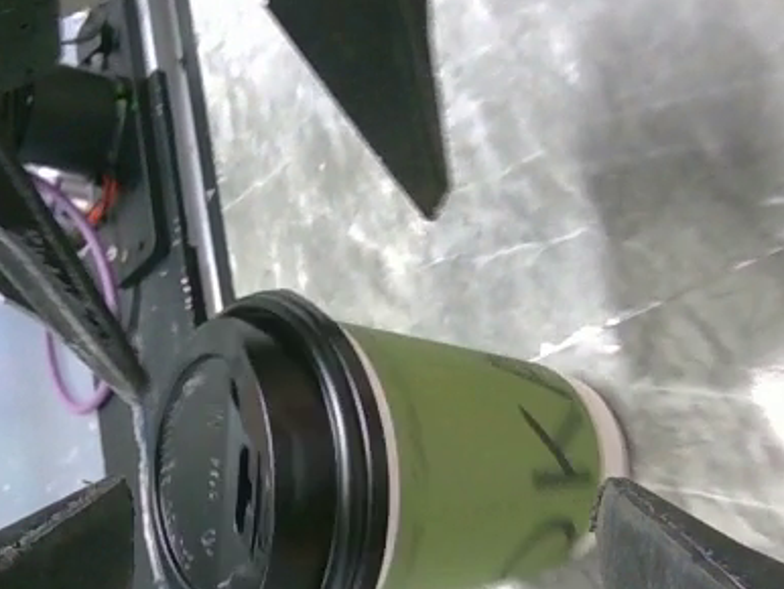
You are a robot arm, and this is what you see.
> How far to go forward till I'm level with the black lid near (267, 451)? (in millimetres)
13 mm forward.
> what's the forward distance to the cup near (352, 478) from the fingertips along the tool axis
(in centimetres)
Still 1.1 cm.
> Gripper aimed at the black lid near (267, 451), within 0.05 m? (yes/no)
Yes
